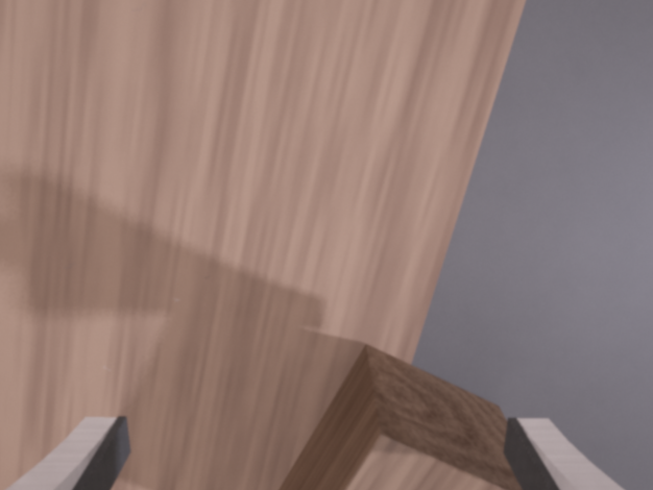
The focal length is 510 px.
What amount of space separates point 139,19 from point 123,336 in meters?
0.08

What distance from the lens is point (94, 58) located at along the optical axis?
11.8 centimetres

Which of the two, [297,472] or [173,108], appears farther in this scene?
[297,472]

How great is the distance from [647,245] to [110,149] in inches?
5.45

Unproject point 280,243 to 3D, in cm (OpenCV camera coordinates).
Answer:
(-1.2, 0.0, 13.1)

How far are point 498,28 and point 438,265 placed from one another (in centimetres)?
5.8

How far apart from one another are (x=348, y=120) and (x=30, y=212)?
0.275ft

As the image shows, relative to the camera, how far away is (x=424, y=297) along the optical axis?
0.14 metres

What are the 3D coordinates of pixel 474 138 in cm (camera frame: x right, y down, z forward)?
(3.6, -2.6, 12.3)

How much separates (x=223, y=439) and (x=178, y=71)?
102 mm

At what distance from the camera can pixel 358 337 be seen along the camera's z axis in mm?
139

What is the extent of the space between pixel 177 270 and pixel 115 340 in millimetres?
28

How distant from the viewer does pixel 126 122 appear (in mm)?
122

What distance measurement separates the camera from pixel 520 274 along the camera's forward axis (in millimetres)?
134

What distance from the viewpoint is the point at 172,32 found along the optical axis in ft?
0.38

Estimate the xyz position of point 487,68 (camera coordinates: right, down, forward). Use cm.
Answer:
(3.8, -4.1, 11.8)

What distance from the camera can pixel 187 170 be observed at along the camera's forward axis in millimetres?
125

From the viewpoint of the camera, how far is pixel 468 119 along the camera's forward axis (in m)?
0.12

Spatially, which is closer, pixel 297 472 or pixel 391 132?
pixel 391 132

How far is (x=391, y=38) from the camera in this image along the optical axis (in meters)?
0.12
